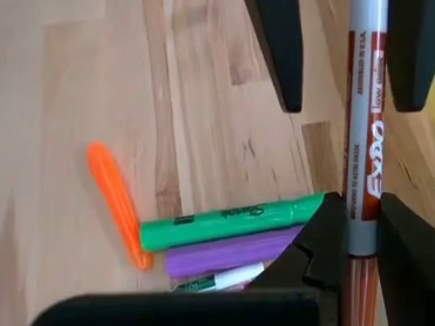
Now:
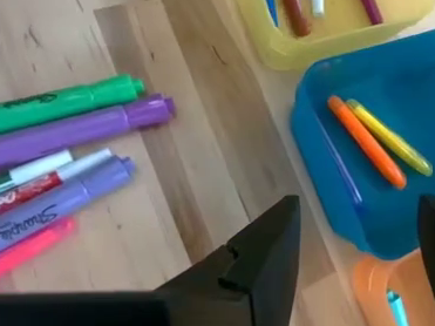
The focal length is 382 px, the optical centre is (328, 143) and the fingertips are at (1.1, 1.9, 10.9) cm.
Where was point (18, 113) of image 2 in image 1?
[231, 222]
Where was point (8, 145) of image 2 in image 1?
[219, 252]
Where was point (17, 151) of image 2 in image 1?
[224, 258]
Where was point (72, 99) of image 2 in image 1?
[275, 214]
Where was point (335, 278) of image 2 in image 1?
out of view
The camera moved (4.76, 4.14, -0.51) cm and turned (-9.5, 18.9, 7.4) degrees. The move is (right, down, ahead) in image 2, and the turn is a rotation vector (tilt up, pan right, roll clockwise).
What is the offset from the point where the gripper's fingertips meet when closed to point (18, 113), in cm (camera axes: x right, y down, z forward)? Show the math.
In image 1: (231, 222)
Lens distortion: too large to triangulate
Estimated depth ≈ 21.5 cm
Right of the camera ≈ -17.8 cm
Down from the camera ≈ -1.7 cm
Offset = (right, down, depth) − fingertips = (-17.8, -1.7, 21.5) − (1.1, 1.9, 10.9) = (-18.9, -3.6, 10.6) cm
Is that point where the fingertips would close? no
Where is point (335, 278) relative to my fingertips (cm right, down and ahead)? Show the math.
In image 1: out of view, so can't triangulate
Estimated depth ≈ 27.6 cm
Right of the camera = (x − centre x) × depth ÷ focal length = (335 − 328) × 27.6 ÷ 382 = 0.5 cm
Down from the camera = (y − centre y) × depth ÷ focal length = (278 − 143) × 27.6 ÷ 382 = 9.8 cm
Offset = (right, down, depth) − fingertips = (0.5, 9.8, 27.6) − (1.1, 1.9, 10.9) = (-0.6, 7.9, 16.7) cm
Is that point where the fingertips would close? no
